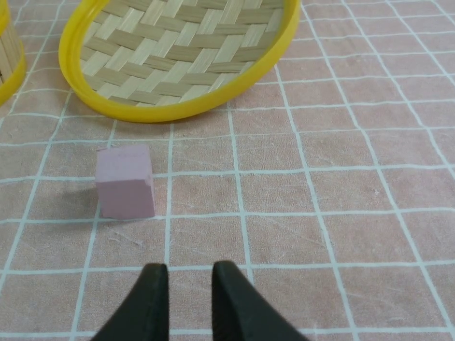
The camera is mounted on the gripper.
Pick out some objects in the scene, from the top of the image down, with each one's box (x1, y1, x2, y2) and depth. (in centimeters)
1. round bamboo basket: [59, 0, 300, 123]; 42.3 cm
2. pink cube: [95, 144, 155, 220]; 26.7 cm

